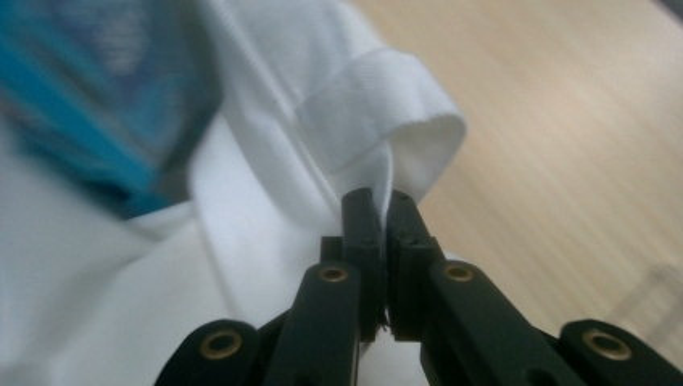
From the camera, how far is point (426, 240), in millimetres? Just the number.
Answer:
79
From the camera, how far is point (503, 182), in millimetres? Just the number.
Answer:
215
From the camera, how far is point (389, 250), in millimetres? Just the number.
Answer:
84
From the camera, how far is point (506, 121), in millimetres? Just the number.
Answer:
233
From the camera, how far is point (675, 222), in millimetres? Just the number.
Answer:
222
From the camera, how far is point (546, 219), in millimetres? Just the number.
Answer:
210
